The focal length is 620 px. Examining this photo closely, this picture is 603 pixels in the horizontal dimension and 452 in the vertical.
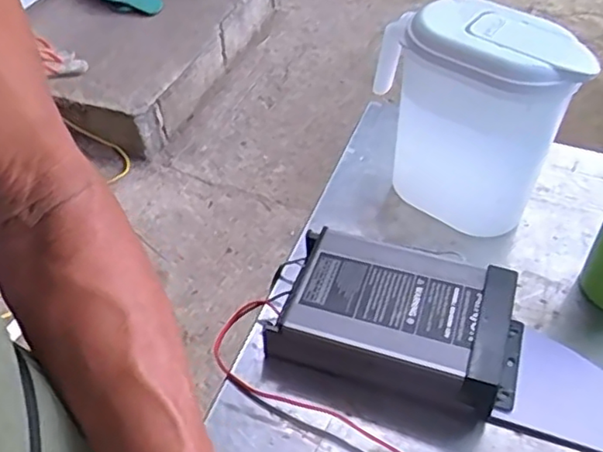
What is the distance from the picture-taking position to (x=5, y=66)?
246mm

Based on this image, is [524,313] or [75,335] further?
[524,313]

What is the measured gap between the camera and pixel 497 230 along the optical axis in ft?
1.88

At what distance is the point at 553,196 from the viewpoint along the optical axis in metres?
0.63

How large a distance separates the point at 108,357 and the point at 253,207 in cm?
138.9

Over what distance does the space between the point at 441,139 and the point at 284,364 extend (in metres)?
0.23

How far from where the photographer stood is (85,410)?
31.0cm

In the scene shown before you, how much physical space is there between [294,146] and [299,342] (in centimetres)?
143.2

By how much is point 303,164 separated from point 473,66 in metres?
1.34

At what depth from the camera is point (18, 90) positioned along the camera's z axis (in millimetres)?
257

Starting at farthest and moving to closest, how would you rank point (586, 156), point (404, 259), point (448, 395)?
point (586, 156)
point (404, 259)
point (448, 395)

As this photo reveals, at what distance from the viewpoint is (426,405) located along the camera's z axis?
0.47 meters

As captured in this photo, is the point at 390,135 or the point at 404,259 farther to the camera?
the point at 390,135

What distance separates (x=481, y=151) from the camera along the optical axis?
1.694ft

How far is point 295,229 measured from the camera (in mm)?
1592

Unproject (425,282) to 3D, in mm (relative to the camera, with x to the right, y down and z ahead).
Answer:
(97, 45, 487)

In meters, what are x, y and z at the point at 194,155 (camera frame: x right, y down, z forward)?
(-0.313, -0.207, 1.810)

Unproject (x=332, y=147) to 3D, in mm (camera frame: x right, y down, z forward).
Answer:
(92, -236, 1859)

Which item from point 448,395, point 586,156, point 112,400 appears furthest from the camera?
point 586,156

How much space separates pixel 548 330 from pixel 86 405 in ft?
1.23

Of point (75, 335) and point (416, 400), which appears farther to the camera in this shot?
point (416, 400)

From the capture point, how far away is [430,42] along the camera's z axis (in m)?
0.48

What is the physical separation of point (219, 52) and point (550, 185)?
5.228 feet
